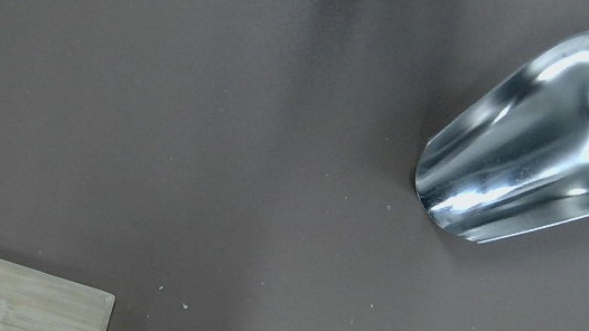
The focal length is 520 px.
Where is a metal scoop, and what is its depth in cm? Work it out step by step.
Pixel: (532, 142)
Opposite edges: (509, 77), (548, 226)
Apparent size = √((548 - 509)² + (226 - 77)²) = 154 px
Physical size ≈ 9.1 cm
Depth = focal length × physical size / apparent size = 520 × 9.1 / 154 = 30.7 cm
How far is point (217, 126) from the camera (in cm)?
32.9
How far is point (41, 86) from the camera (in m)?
0.33
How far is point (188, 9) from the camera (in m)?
0.33
